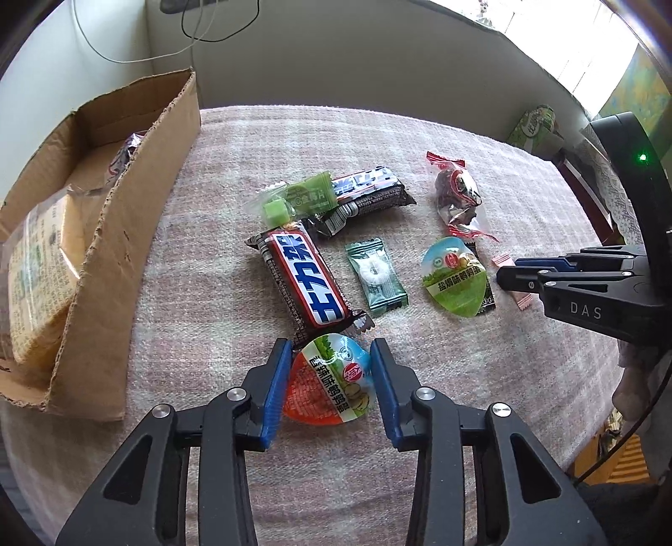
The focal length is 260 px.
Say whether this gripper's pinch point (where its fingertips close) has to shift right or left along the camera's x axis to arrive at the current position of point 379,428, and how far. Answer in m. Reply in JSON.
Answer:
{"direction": "right", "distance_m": 0.025}

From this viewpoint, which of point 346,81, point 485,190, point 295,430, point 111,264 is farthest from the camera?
point 346,81

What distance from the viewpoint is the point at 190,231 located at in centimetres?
14.9

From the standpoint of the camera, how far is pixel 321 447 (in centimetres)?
10.7

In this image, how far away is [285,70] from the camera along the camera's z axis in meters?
0.455

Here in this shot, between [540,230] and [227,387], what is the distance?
1.068 feet

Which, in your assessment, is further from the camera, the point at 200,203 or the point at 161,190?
the point at 200,203

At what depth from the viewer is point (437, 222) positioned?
0.187m

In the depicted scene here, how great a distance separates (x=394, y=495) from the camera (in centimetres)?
9.8

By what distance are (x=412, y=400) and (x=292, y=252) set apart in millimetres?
89

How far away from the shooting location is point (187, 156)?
18.0cm

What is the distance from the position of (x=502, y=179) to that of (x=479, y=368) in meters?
0.234

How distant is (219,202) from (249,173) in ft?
0.114

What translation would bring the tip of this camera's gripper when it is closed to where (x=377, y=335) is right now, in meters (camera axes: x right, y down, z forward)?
(0.025, -0.005, 0.006)

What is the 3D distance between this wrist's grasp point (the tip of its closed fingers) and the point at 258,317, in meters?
0.041

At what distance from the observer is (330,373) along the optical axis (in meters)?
0.104

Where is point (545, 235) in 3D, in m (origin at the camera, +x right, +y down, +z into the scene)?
(0.244, -0.051, 0.217)

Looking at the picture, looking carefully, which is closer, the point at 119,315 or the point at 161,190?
the point at 119,315

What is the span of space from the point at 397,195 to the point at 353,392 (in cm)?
12.9

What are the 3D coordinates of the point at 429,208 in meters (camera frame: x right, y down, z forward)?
(0.080, -0.057, 0.192)

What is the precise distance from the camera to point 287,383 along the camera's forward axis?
0.104 meters

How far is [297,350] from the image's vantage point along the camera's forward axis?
0.404 feet

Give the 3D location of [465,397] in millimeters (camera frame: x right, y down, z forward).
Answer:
(80, 70, 127)

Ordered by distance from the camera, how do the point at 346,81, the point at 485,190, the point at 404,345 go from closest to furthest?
1. the point at 404,345
2. the point at 485,190
3. the point at 346,81

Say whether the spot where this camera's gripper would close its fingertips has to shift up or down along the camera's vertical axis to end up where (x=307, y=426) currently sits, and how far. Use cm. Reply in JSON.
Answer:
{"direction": "down", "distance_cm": 3.6}

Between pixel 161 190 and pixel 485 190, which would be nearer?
pixel 161 190

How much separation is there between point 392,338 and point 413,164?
16.6 cm
